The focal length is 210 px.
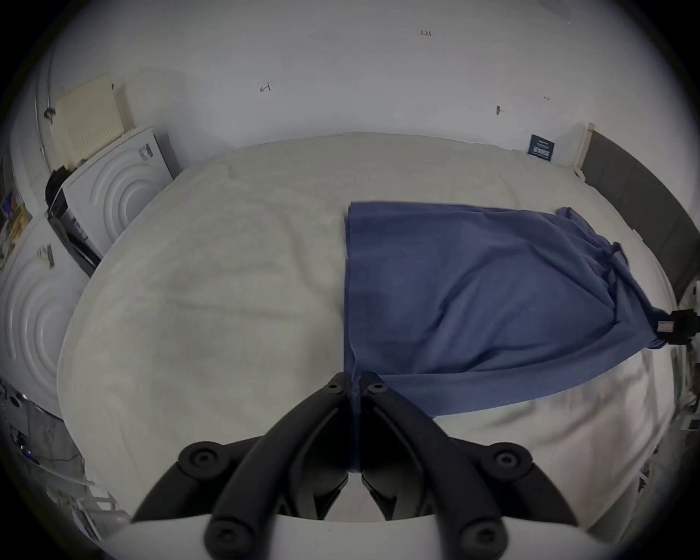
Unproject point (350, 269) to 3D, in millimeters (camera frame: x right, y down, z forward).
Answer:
(0, -11, 238)

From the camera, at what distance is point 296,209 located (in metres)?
0.329

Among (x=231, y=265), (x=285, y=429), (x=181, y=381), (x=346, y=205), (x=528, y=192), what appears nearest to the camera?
(x=285, y=429)

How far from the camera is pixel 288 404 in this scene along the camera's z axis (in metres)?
0.158

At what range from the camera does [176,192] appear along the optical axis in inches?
19.75

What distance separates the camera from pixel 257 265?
0.257 metres

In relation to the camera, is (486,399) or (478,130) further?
(478,130)

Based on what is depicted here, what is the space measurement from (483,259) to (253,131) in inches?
40.09

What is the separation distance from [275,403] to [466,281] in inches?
8.93

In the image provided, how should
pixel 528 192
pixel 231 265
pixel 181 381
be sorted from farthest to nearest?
pixel 528 192, pixel 231 265, pixel 181 381

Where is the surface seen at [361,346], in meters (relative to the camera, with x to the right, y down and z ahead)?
(0.010, 0.059, 0.179)

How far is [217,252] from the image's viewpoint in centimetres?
28.1

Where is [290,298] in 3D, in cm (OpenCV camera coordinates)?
(-6.5, 2.0, 22.4)

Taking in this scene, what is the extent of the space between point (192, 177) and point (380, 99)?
76.9cm

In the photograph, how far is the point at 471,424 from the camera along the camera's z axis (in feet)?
0.441

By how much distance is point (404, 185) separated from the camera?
0.365 meters

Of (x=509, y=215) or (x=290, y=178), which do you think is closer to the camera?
(x=509, y=215)

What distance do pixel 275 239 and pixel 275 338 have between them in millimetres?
148

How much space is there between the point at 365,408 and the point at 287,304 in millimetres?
161

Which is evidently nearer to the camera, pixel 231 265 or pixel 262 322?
pixel 262 322

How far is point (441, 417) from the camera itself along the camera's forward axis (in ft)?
0.448

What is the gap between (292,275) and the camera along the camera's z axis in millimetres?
243

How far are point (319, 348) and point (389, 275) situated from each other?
0.106 meters
